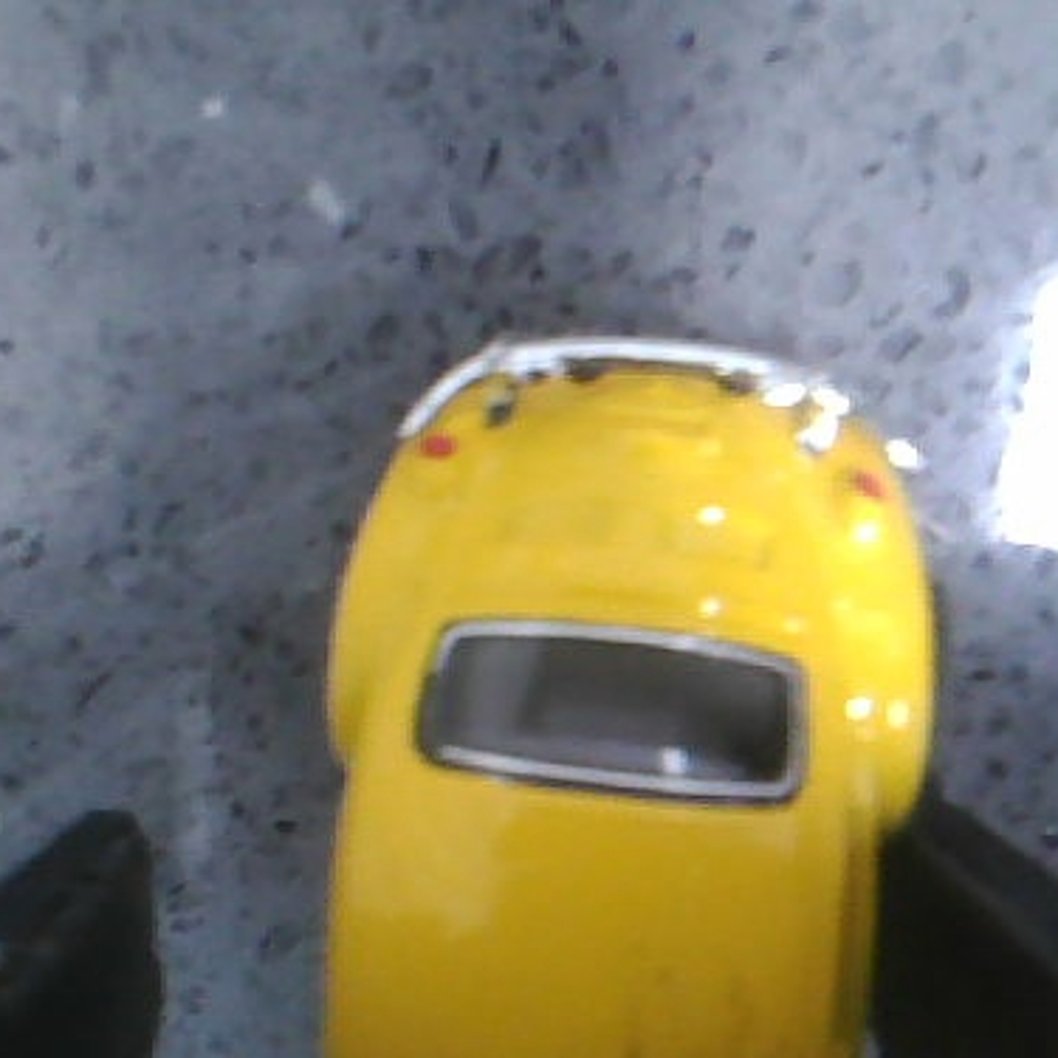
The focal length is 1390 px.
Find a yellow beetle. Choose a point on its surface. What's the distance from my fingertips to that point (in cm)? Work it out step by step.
Where the fingertips would meet: at (502, 971), depth ≈ 11.6 cm
Yellow beetle: at (633, 647), depth ≈ 8.4 cm
Forward = object depth - fingertip depth = 8.4 - 11.6 = -3.2 cm
Right of the fingertips ≈ 0.8 cm
Down from the fingertips ≈ -2.9 cm
Total distance = √(forward² + right² + down²) = √((-3.2)² + 0.8² + (-2.9)²) = 4.4 cm
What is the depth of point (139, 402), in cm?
12.0
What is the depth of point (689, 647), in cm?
8.4
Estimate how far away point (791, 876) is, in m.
0.083
